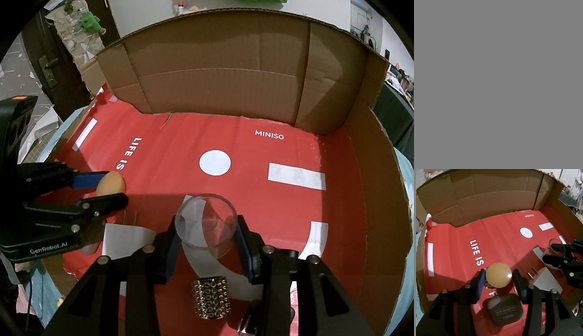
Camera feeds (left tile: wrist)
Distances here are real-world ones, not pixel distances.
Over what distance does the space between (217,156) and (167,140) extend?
0.232ft

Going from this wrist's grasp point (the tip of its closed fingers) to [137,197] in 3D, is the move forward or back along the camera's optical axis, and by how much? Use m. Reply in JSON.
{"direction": "forward", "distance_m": 0.023}

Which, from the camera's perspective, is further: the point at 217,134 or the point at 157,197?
the point at 217,134

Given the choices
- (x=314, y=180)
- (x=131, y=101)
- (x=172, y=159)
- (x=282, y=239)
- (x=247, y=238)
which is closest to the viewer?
(x=247, y=238)

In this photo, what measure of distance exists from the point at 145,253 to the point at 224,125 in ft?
0.537

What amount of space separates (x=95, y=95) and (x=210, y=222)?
0.808 ft

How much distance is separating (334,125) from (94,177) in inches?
11.39

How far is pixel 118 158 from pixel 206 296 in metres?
0.189

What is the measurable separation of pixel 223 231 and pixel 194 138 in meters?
0.114

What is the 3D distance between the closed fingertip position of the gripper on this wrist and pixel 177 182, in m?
0.052

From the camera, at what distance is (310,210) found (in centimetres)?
12.1

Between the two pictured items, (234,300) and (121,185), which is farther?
(121,185)

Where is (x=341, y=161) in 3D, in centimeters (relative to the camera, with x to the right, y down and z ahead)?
(14.6, -2.0, 12.5)

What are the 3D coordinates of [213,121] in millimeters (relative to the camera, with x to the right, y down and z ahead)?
(7, -74, 194)

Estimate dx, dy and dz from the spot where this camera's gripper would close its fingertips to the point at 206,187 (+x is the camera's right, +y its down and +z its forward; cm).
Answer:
(-0.2, -2.9, 1.8)

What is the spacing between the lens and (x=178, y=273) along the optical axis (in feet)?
0.361

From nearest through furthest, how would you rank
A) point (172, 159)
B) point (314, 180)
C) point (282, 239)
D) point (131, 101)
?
point (282, 239) → point (314, 180) → point (172, 159) → point (131, 101)

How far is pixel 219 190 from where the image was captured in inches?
5.69

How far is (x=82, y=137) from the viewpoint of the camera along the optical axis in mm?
175

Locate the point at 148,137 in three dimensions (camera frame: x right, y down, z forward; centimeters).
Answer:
(-8.0, -5.7, 20.0)

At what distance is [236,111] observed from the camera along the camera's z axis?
0.186 metres

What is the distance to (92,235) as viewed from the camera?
120 millimetres

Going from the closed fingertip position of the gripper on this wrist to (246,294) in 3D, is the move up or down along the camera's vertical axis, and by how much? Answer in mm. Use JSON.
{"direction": "down", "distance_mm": 51}

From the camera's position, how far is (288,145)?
0.522ft

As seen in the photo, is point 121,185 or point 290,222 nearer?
point 290,222

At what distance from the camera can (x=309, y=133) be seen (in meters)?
0.162

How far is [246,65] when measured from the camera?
128 millimetres
